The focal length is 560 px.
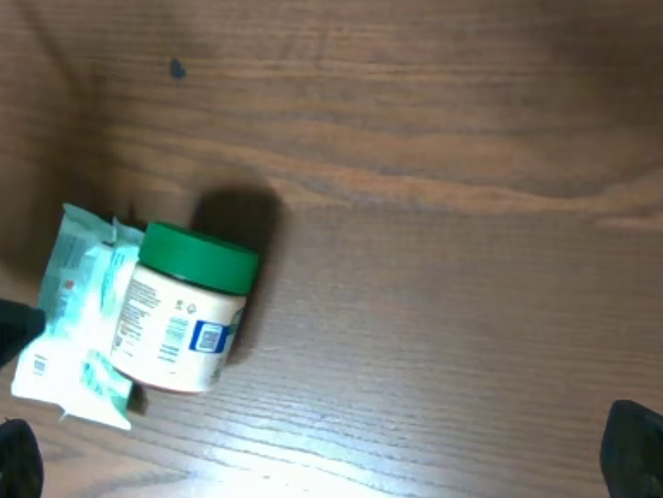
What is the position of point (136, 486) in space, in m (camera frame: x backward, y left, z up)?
(-0.355, 0.127, -0.155)

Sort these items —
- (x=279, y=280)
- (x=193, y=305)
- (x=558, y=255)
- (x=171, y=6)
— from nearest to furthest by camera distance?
1. (x=193, y=305)
2. (x=558, y=255)
3. (x=279, y=280)
4. (x=171, y=6)

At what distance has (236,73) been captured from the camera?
35.9 cm

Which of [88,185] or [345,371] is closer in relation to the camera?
[345,371]

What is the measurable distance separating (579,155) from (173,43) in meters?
0.26

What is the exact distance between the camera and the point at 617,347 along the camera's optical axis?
1.015 feet

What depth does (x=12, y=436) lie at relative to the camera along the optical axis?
86 mm

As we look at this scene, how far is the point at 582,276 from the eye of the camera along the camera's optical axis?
0.32 meters

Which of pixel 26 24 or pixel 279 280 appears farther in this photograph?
pixel 26 24

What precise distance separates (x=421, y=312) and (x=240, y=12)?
22.2 cm

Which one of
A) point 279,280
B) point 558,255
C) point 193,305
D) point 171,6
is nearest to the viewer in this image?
point 193,305

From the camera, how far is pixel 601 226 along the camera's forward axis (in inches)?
12.37

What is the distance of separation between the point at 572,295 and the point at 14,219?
36.6cm

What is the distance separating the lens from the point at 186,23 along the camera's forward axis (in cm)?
36.7

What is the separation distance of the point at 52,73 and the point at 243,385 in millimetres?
254

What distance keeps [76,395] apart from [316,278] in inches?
6.55

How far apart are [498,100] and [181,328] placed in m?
0.22

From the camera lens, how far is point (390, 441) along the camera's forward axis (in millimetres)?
328

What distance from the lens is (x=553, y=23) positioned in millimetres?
325

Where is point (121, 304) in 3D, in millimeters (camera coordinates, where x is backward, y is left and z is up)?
(-327, 125, -33)

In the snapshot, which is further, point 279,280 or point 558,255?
point 279,280

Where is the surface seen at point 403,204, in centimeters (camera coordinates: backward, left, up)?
(-33.5, -4.3, 2.6)

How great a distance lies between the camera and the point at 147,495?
1.157 ft
